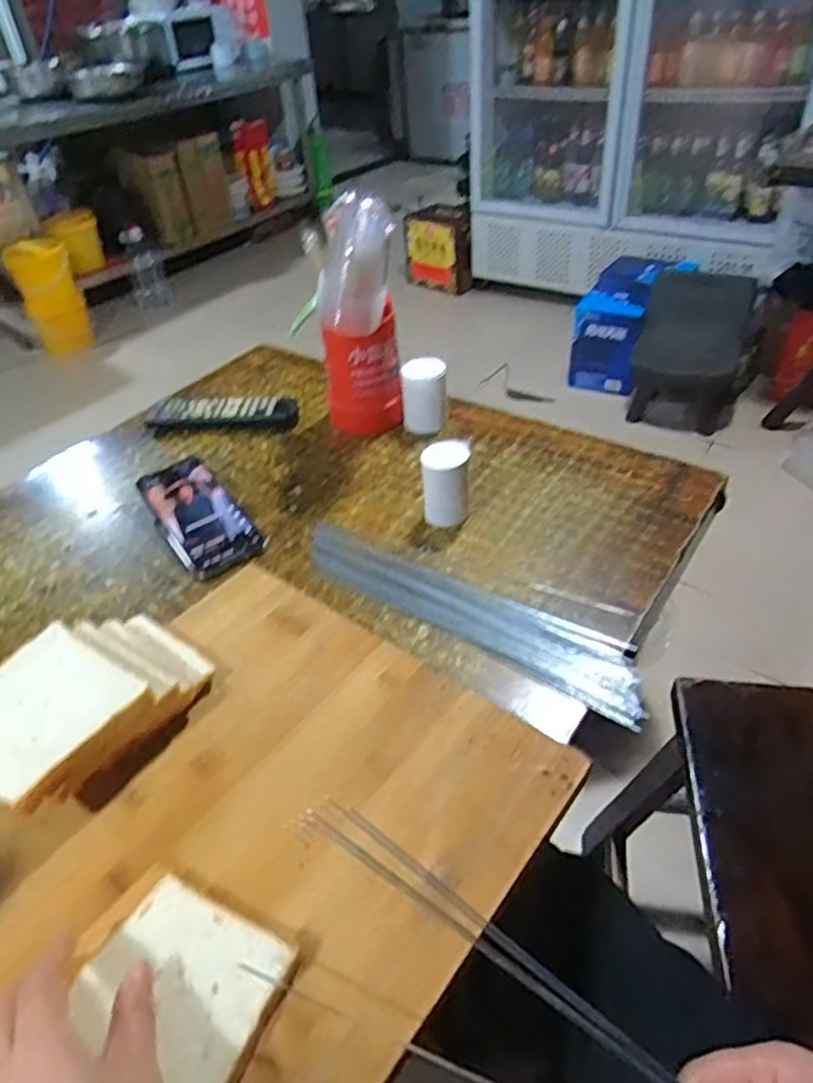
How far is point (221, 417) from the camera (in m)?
0.836
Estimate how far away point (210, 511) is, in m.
0.703
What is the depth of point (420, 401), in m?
0.795
